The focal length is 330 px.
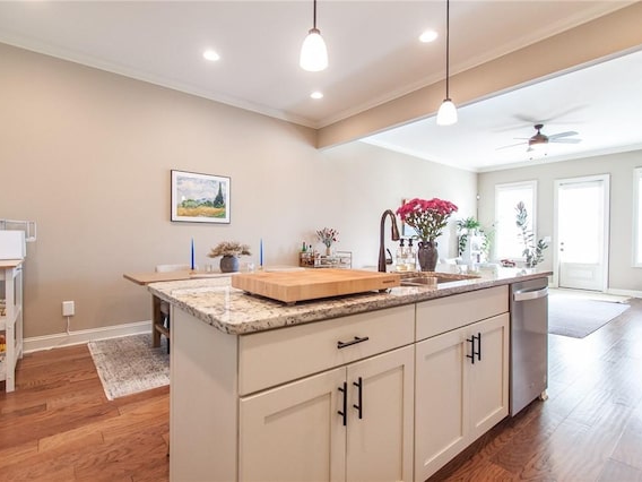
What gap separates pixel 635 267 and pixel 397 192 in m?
4.62

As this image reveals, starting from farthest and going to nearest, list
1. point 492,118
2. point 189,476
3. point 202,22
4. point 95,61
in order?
1. point 492,118
2. point 95,61
3. point 202,22
4. point 189,476

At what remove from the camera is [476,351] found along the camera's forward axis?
5.31 ft

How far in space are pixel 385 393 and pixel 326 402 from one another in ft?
0.94

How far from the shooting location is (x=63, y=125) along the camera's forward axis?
3.04m

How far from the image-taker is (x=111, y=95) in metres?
3.28

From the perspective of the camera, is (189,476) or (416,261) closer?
(189,476)

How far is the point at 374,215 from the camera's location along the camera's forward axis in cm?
588

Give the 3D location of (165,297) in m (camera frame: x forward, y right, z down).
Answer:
(1.24, -0.59, 0.21)

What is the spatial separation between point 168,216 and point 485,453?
11.4ft

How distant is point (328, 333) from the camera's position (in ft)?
3.33

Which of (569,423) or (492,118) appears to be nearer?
(569,423)

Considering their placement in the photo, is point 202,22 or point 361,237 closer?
point 202,22

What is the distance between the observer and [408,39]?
2.91 m

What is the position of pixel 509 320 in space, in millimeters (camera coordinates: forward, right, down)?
(1872, 1058, 449)

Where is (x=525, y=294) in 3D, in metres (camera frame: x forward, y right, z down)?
(1.97, 1.21, 0.32)

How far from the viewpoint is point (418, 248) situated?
204 centimetres

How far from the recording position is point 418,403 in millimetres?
1319

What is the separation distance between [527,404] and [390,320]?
60.2 inches

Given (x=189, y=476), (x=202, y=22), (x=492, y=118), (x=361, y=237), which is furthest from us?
(x=361, y=237)

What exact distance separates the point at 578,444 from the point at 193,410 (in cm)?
200

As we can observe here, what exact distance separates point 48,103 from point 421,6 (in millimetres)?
3345

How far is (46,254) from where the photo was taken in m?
2.97
